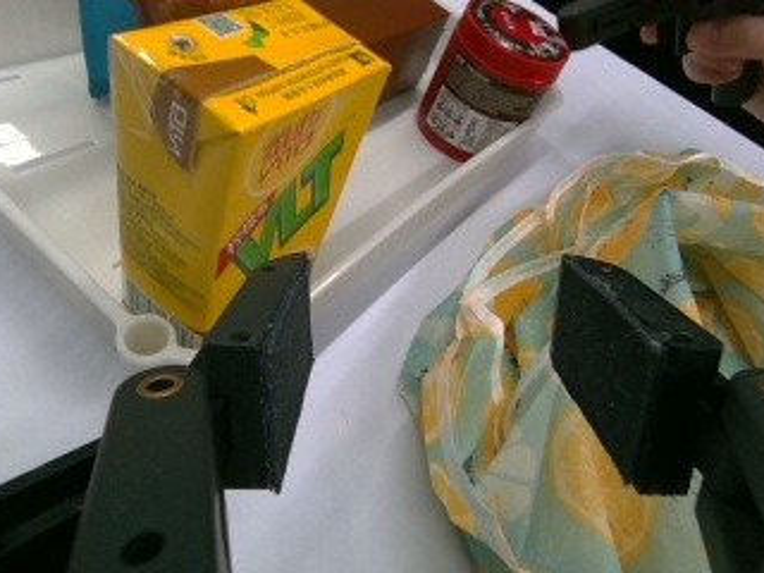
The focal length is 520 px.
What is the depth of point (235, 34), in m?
0.132
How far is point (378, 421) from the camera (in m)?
0.204
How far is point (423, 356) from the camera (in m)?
0.208
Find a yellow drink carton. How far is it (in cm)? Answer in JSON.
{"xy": [235, 144], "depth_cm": 11.7}
